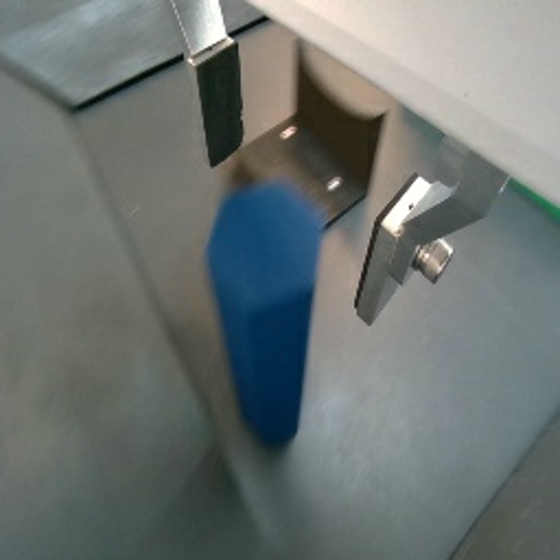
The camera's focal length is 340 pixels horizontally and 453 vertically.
Point (252,335) has a depth from the camera of 5 inches.
Depth comparison of point (309,449) and point (204,305): the farther is point (204,305).
Comparing point (383,447) with point (370,182), the object at greater depth is point (370,182).
The real-world distance between point (55,377) and point (383,447) is approximately 9 inches.
From point (204,305) to point (252,335) it is 7 inches.
